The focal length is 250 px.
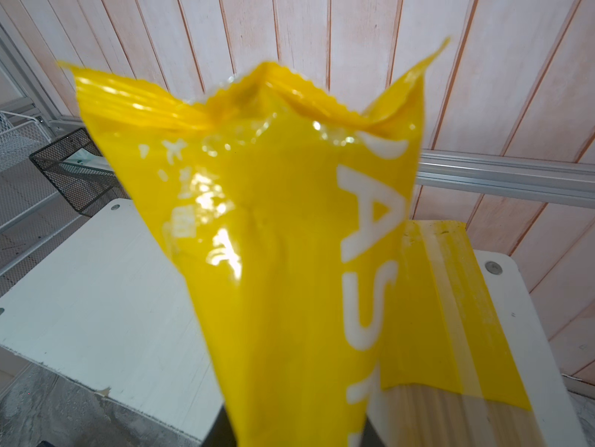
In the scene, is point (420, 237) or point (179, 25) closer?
point (420, 237)

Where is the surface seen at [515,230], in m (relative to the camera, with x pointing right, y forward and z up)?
(0.303, 0.366, -0.008)

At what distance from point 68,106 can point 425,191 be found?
0.739 meters

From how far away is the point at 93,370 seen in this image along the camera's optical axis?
0.197 meters

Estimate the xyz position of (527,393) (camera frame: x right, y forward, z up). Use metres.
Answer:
(0.147, 0.170, -0.102)

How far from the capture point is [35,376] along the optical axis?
0.531 meters

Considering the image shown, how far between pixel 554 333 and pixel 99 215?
0.746 meters

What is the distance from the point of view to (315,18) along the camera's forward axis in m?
0.291

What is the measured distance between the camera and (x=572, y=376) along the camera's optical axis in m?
0.491

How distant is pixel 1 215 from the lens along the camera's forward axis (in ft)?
1.646

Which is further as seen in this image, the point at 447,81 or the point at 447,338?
the point at 447,81

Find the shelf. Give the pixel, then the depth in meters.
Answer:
(99, 294), 0.247 meters

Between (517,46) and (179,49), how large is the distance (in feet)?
1.374

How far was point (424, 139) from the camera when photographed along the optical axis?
332mm

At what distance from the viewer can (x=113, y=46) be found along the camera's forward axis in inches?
15.65

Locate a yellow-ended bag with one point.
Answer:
(284, 251)

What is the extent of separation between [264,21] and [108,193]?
0.491 metres

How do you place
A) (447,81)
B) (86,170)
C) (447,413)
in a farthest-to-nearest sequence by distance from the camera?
1. (86,170)
2. (447,81)
3. (447,413)

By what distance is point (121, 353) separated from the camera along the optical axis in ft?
0.674
